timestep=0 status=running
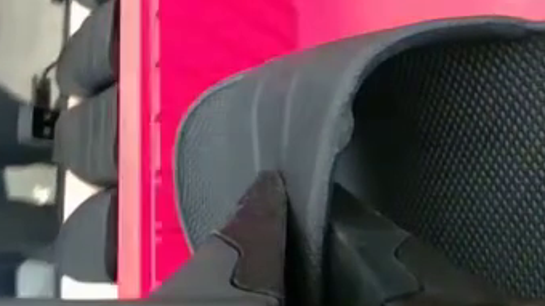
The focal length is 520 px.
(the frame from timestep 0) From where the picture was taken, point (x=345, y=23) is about 44 centimetres away.
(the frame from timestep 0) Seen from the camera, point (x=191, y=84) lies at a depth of 32 centimetres.
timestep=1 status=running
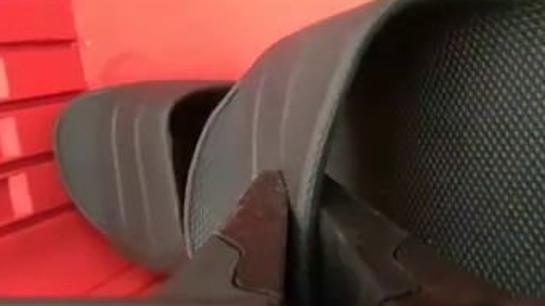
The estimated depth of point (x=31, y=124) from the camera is 27 centimetres.
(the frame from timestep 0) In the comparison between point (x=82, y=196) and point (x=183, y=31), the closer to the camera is point (x=183, y=31).
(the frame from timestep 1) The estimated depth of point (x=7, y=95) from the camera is 26 centimetres.
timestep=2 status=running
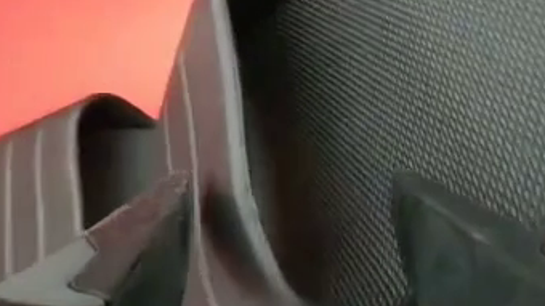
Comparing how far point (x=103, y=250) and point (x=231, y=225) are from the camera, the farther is point (x=231, y=225).
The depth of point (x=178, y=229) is 9 centimetres.
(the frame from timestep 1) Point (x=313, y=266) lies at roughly 9 centimetres from the camera.
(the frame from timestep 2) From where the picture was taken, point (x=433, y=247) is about 9 centimetres away.
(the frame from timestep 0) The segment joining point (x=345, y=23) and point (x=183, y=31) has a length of 17 centimetres.
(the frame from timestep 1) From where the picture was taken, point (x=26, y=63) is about 27 centimetres away.
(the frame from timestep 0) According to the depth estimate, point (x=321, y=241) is 8 centimetres from the camera.
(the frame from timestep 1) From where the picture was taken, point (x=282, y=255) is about 7 centimetres away.
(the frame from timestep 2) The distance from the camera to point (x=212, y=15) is 11 centimetres.
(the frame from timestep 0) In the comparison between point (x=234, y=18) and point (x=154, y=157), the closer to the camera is point (x=154, y=157).
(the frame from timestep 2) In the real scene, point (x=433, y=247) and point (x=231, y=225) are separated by 4 centimetres, point to point.
